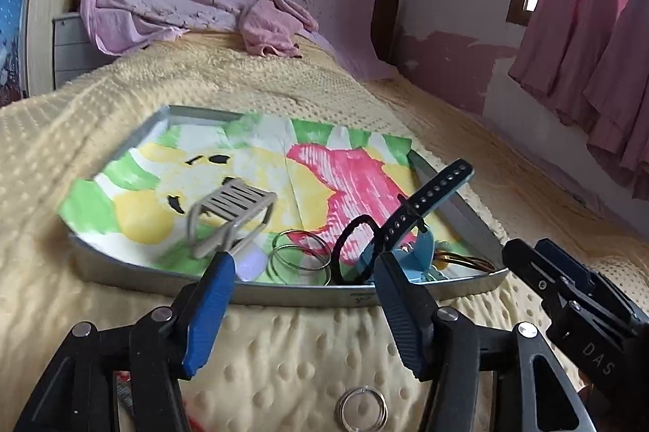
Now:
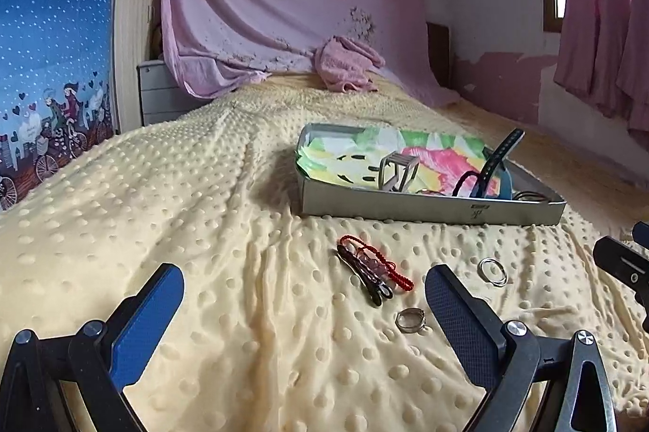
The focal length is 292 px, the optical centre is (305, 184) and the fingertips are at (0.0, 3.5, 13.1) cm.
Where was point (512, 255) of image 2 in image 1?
[408, 373]
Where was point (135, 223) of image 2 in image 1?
out of view
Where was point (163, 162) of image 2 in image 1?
out of view
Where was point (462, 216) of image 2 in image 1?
[337, 300]
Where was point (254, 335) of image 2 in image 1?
out of view
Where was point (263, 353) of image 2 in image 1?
out of view
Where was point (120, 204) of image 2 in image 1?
out of view
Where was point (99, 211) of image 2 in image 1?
out of view
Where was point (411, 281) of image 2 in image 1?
[207, 430]
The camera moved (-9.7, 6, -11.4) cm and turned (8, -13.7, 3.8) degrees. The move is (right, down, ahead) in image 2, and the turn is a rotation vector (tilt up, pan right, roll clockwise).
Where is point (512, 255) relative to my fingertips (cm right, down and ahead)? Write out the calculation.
Match in image 1: (408, 373)
Lens distortion: too large to triangulate
Depth by eye ≈ 22.2 cm
Right of the camera ≈ 20.0 cm
Down from the camera ≈ 6.8 cm
From the fingertips = (right, down, depth) - fingertips = (20.0, 6.8, 22.2) - (0.0, 3.5, 13.1) = (20.0, 3.3, 9.1) cm
Is that point where the fingertips would close? no
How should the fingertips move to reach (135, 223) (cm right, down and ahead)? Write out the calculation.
Match in image 1: out of view, so can't triangulate
Depth by eye ≈ 19.0 cm
Right of the camera ≈ -12.7 cm
Down from the camera ≈ 2.9 cm
From the fingertips = (right, down, depth) - fingertips = (-12.7, 2.9, 19.0) - (0.0, 3.5, 13.1) = (-12.7, -0.6, 5.9) cm
Is that point where the fingertips would close? no
